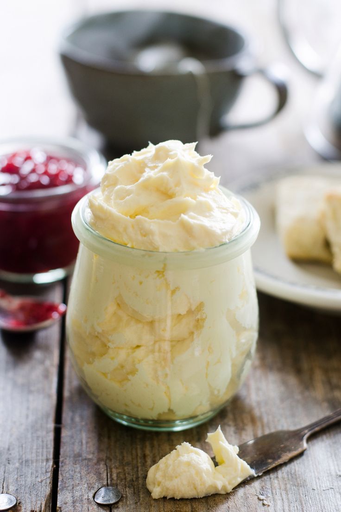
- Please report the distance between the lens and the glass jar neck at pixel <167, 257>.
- Around 0.316 m.
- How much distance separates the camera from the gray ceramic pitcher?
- Around 0.503 m.
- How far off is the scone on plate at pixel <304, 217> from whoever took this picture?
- Around 0.442 m.
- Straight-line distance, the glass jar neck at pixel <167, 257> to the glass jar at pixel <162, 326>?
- Around 0.026 m.
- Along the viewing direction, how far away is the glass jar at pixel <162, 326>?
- Around 0.324 m.
